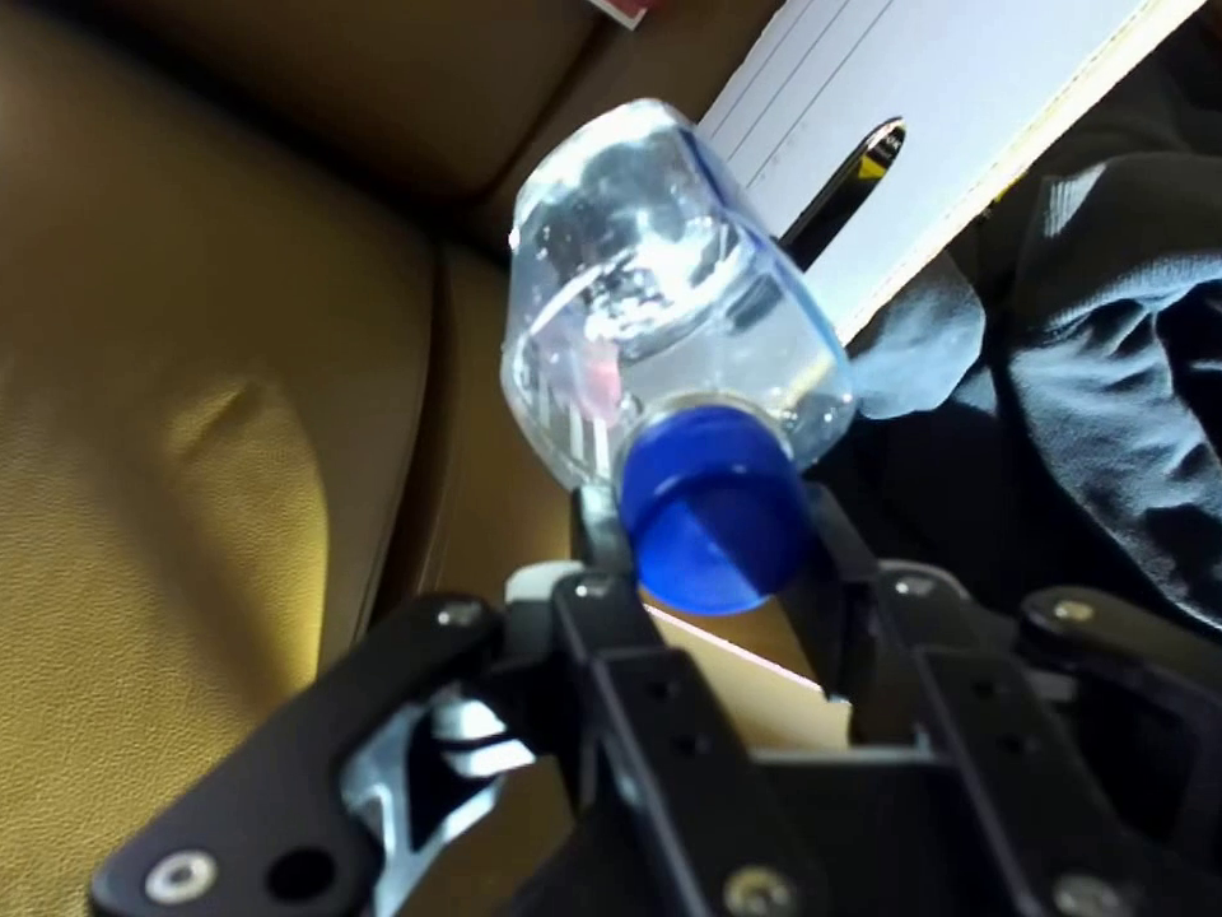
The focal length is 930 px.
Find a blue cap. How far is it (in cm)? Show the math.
Pixel: (710, 501)
Opposite edges: (682, 412), (746, 610)
Span in pixels = √((746 − 682)² + (610 − 412)²) = 208 px
Physical span ≈ 3.5 cm
Depth = focal length × physical span ÷ span in pixels = 930 × 3.5 ÷ 208 = 15.6 cm
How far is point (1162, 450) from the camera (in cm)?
39.7
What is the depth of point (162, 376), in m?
0.356
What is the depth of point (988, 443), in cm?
43.7
